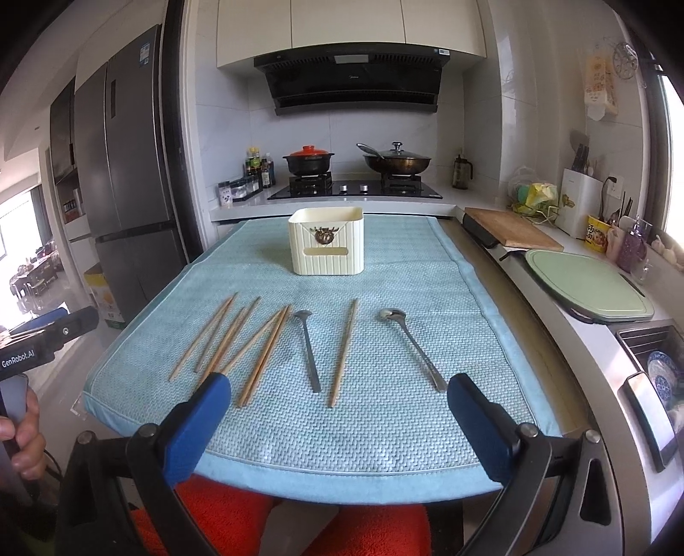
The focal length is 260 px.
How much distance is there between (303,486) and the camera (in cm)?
22.5

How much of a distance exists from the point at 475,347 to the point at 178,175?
1.17 m

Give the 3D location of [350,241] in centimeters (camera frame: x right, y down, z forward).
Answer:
(2.5, -11.3, 54.0)

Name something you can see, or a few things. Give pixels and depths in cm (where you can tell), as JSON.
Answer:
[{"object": "wok", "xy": [398, 163], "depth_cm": 100.3}, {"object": "wooden board", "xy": [511, 229], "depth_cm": 60.6}, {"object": "green board", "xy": [586, 285]}, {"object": "red-lidded pot", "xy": [309, 158], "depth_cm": 108.1}, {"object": "cream utensil box", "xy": [327, 240], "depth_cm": 53.9}, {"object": "sink", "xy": [640, 344]}]

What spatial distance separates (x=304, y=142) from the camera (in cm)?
132.7

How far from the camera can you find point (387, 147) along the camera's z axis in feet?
4.27

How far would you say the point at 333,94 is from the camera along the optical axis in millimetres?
1069

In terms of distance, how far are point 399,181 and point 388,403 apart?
105.4 centimetres

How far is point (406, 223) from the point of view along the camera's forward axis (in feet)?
2.88

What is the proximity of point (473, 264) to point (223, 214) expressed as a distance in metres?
0.98

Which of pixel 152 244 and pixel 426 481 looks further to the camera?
pixel 152 244

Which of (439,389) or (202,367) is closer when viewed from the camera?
(439,389)

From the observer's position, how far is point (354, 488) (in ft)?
0.73

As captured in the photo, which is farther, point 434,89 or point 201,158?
point 434,89

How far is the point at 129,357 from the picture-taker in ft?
1.20

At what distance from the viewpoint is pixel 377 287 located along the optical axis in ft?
1.75

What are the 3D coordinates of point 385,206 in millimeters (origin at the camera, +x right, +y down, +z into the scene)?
(179, -336, 937)

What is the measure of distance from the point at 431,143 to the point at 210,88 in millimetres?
1199
